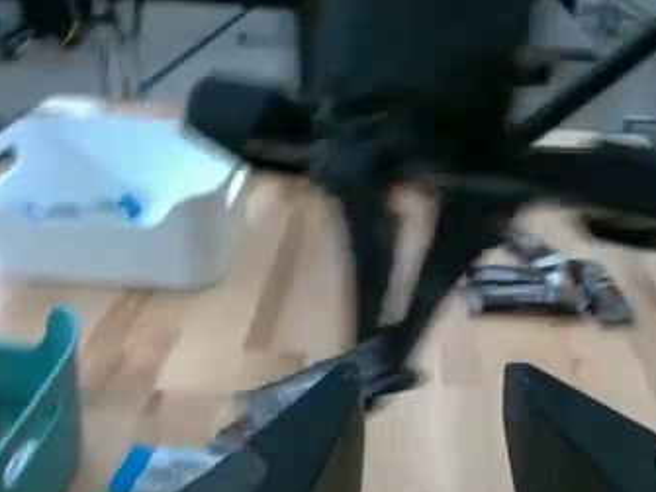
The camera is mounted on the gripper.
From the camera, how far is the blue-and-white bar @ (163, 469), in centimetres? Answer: 32.3 cm.
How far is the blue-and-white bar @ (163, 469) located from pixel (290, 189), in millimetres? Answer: 353 mm.
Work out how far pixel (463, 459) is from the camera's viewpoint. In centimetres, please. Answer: 33.8 cm.
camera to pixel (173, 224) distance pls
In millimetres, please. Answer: 442 mm.
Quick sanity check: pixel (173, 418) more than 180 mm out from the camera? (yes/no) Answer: Yes.
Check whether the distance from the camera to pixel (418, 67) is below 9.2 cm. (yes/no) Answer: No.
